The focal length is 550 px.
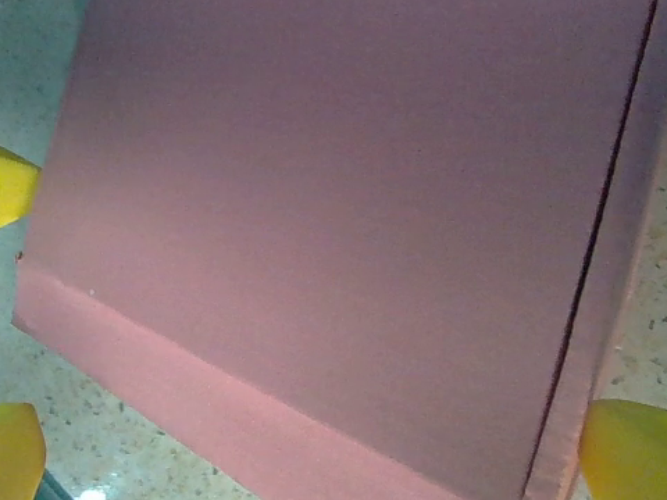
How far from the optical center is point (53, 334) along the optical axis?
0.191m

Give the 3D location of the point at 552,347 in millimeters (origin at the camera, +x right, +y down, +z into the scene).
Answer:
(37, 17, 95)

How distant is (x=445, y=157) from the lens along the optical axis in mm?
111

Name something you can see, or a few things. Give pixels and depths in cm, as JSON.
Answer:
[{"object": "paper box", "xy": [368, 167], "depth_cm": 12.1}]

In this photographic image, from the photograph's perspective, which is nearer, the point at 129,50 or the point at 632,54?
the point at 632,54

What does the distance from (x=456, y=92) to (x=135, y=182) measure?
0.348 ft

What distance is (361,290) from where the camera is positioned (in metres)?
0.117

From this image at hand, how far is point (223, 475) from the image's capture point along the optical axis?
20.8 centimetres

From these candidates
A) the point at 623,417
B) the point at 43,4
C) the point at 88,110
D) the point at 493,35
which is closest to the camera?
the point at 623,417

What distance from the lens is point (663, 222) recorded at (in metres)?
0.126

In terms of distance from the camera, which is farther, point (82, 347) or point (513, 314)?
point (82, 347)

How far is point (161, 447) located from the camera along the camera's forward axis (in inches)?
8.95

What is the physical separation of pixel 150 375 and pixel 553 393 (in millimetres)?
108

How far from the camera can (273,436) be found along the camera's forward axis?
126mm

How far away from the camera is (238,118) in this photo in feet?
0.485

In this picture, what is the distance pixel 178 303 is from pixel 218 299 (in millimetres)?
16

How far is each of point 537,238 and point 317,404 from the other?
2.24 inches

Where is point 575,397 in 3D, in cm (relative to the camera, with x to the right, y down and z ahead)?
(4.0, 2.4, 9.3)
